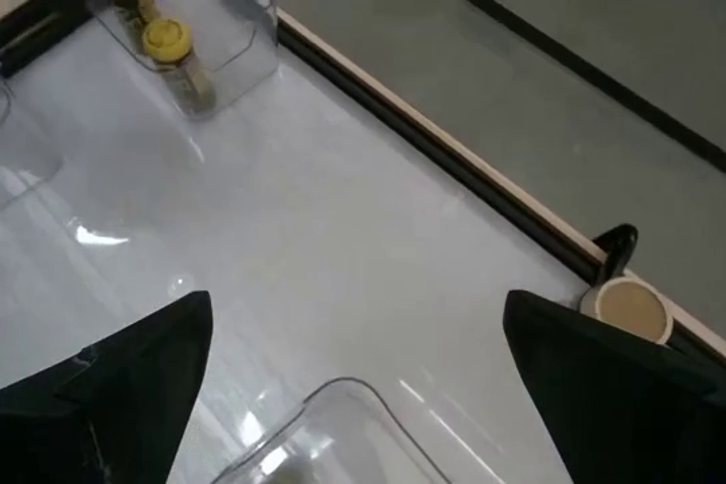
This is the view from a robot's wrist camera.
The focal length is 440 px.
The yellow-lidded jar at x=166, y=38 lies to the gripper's left.
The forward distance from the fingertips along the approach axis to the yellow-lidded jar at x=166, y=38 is 39.2 centimetres.
